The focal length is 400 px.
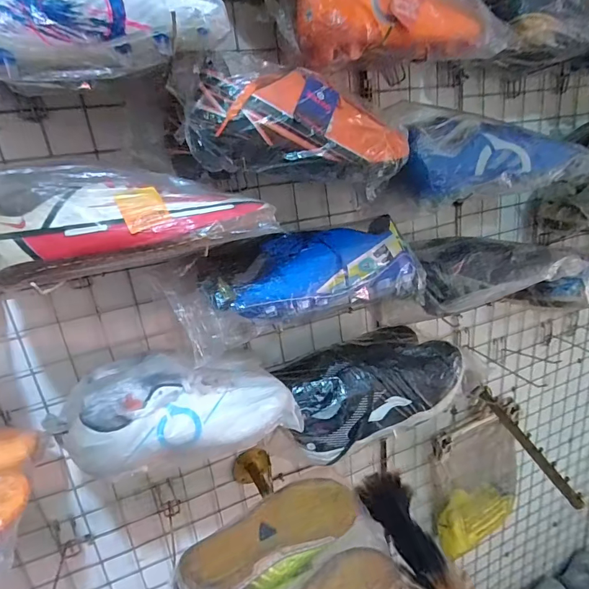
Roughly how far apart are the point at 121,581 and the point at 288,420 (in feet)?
1.597

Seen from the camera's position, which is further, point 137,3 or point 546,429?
point 546,429

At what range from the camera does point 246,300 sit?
1.433 ft

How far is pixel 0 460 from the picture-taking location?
1.469 feet

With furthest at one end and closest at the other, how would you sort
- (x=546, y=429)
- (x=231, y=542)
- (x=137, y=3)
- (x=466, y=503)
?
1. (x=546, y=429)
2. (x=466, y=503)
3. (x=231, y=542)
4. (x=137, y=3)

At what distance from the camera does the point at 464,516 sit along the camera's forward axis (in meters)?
0.935

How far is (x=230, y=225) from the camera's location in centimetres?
38.5

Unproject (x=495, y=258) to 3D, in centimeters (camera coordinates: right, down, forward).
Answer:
(30.1, -5.4, 60.2)

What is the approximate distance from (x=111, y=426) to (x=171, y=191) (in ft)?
0.835

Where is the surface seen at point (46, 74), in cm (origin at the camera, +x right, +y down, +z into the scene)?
(-21.9, -19.4, 35.4)

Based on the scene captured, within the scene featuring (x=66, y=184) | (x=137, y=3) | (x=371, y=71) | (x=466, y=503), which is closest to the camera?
(x=137, y=3)

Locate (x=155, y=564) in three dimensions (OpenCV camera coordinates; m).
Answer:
(-0.244, 0.475, 0.705)

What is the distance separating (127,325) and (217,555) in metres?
0.320

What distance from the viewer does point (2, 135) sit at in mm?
466

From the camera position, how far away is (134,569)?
0.688 meters

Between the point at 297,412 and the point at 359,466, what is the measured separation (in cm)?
41.6

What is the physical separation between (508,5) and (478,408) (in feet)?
2.471

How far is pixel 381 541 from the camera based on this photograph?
546 millimetres

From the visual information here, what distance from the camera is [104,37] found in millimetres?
343

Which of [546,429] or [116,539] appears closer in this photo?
[116,539]

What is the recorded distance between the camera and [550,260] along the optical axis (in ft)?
2.036

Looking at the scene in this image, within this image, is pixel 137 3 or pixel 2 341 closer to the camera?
pixel 137 3

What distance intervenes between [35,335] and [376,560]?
1.745ft
